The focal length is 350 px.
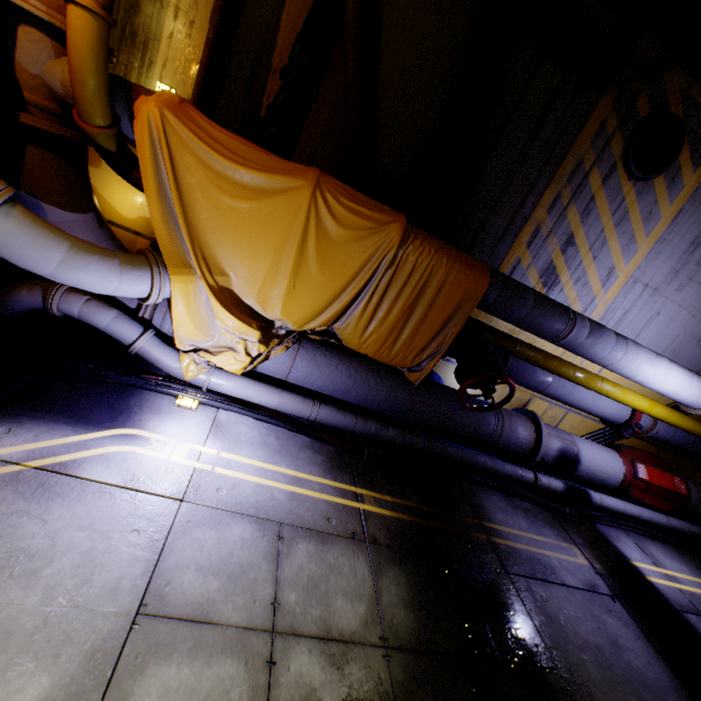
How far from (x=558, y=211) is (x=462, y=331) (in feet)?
7.89

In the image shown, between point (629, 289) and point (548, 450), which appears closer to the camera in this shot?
point (548, 450)

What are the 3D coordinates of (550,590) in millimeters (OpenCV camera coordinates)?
(1928, 2319, 3381)

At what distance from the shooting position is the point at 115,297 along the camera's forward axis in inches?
140

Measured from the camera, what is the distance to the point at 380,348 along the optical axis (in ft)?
14.0

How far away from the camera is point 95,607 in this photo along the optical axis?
1799 millimetres

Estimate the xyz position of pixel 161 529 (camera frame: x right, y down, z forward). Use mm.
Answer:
(-1232, 1168, 2285)

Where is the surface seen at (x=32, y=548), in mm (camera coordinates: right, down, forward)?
(-1725, 1072, 1900)

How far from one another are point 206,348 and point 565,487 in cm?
509

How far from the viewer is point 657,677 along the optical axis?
3018 millimetres

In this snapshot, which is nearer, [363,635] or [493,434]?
[363,635]

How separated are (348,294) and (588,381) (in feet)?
12.1

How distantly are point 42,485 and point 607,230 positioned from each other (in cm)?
699

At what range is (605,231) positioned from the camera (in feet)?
17.0

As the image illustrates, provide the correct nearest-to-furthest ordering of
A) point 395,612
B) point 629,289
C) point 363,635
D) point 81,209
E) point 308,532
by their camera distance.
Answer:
point 363,635 < point 395,612 < point 308,532 < point 81,209 < point 629,289

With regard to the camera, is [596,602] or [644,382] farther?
[644,382]

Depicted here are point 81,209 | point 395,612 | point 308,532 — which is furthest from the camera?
point 81,209

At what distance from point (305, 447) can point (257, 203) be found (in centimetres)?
246

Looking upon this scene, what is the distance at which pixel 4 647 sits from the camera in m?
1.54

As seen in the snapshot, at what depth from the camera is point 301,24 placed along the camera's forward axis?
3836mm

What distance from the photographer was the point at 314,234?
11.5 feet

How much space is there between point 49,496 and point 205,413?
139 cm

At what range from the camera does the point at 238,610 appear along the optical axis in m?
2.07
